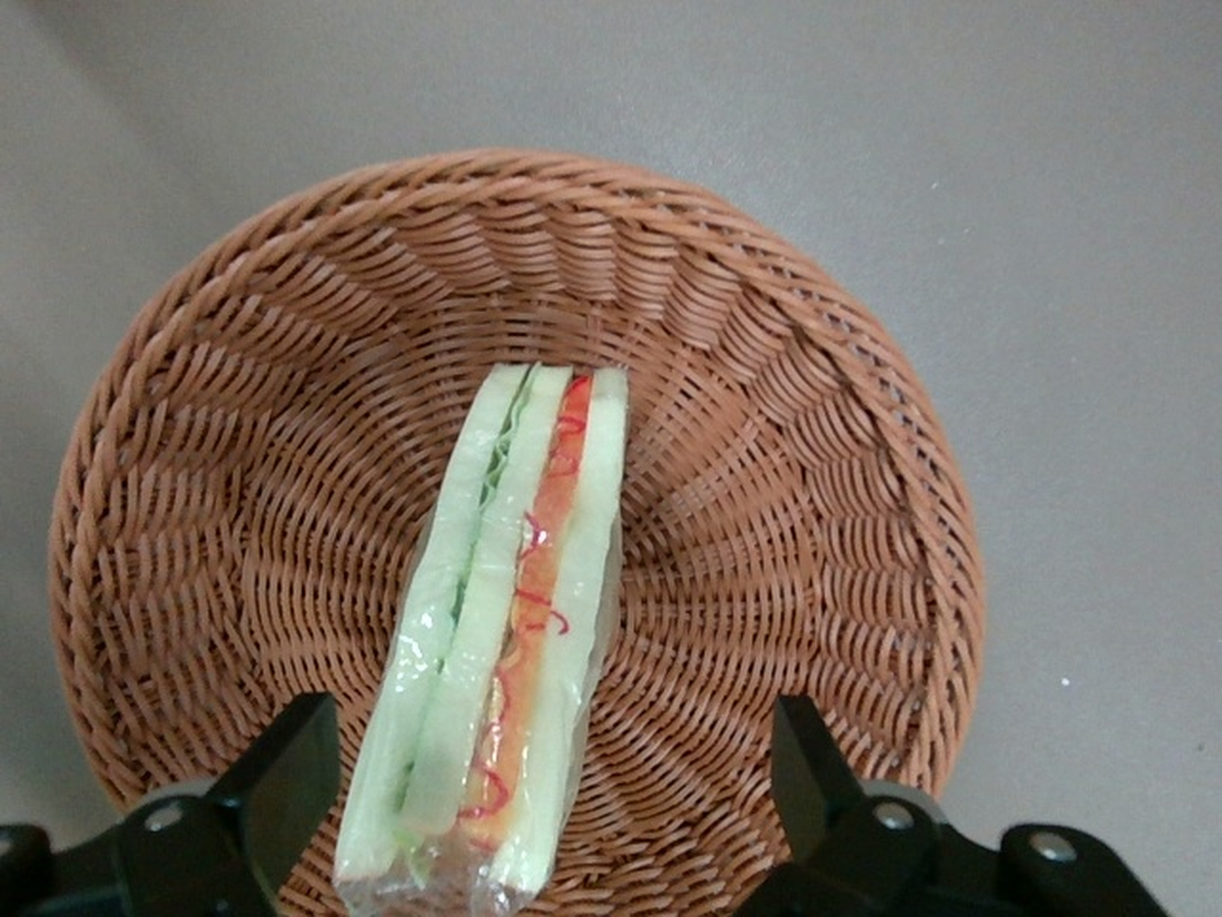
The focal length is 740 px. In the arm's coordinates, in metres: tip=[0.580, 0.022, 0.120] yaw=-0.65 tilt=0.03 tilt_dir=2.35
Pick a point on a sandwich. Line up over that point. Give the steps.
Sandwich: pixel (508, 631)
Where the gripper would land: (569, 666)
Offset right in the picture ≈ -0.016 m
Offset up in the picture ≈ 0.008 m
Picture right, in the arm's axes = (cos(yaw), sin(yaw)) = (cos(-0.65), sin(-0.65)) = (0.796, -0.605)
Picture up, in the arm's axes = (-sin(yaw), cos(yaw)) = (0.605, 0.796)
Move = offset right × picture right + offset up × picture up = -0.016 × (0.796, -0.605) + 0.008 × (0.605, 0.796) = (-0.008, 0.016) m
Goal = tip + move = (0.580, 0.022) + (-0.008, 0.016) = (0.572, 0.038) m
Length of the move = √((-0.008)² + 0.016²) = 0.018 m
Lined up already (within 0.02 m)? 0.018 < 0.02, so yes
